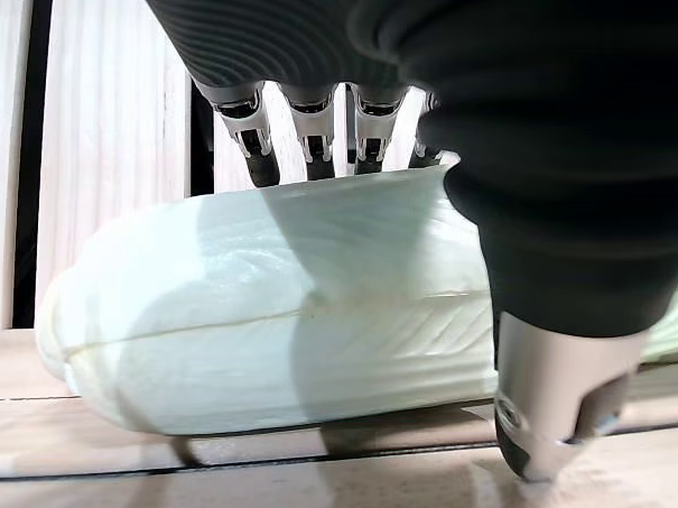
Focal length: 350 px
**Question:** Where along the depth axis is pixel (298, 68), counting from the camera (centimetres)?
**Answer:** roughly 8.2 cm

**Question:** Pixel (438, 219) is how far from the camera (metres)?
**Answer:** roughly 0.088 m

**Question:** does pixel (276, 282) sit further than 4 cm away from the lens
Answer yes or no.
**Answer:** yes

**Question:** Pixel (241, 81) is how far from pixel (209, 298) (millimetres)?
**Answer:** roughly 56 mm

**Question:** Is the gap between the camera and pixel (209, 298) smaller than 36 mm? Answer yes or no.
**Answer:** no

